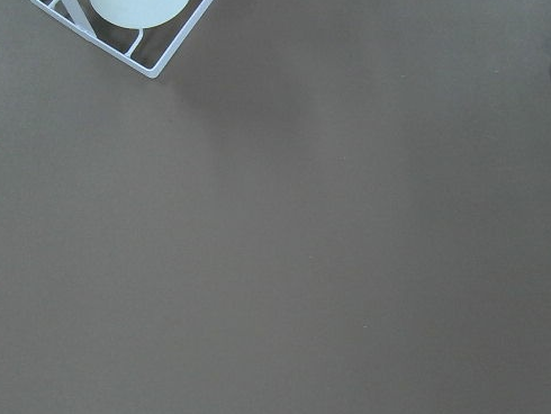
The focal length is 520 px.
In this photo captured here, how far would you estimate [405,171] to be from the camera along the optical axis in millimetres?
443

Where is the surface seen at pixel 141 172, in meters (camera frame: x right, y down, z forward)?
(-0.111, -0.028, 0.431)

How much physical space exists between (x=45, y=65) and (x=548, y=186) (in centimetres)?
44.0

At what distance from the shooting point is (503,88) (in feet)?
1.519

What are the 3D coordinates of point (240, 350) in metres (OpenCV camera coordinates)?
(-0.028, 0.112, 0.406)

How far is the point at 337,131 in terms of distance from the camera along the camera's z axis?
0.447 metres

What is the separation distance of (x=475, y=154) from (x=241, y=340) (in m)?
0.251

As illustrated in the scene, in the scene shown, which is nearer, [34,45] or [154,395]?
[154,395]

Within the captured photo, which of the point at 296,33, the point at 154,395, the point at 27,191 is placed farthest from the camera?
the point at 296,33

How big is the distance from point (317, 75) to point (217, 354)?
0.248 metres

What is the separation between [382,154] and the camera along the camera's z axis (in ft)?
1.459

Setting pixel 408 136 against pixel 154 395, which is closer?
pixel 154 395

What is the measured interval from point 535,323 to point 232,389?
24.9cm

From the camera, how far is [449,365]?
0.412 metres

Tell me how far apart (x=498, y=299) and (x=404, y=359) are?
9.3 cm

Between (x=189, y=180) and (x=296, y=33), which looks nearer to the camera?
(x=189, y=180)

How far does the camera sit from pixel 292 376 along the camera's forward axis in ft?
1.327

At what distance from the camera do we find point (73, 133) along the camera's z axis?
43.5 centimetres

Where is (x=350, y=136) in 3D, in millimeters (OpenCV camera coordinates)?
(64, -60, 447)

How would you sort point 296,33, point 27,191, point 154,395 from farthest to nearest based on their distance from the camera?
point 296,33 > point 27,191 > point 154,395

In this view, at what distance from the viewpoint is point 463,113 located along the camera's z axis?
45.6cm

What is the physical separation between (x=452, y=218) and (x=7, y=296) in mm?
363

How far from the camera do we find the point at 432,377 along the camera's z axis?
410 millimetres
